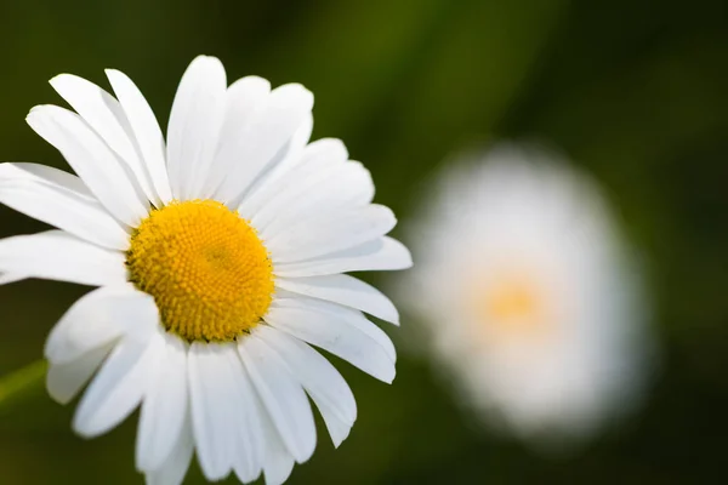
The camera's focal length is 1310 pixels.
The blurred daisy at (528, 294) and the point at (274, 366) are 0.11 m apart.
The white petal at (195, 125) appears at a camera distance of 0.13 m.
From the lens, the yellow disc floret at (202, 269) is about 0.13 m away.
The yellow disc floret at (202, 269) and the point at (542, 199) sit about 0.12 m from each other.
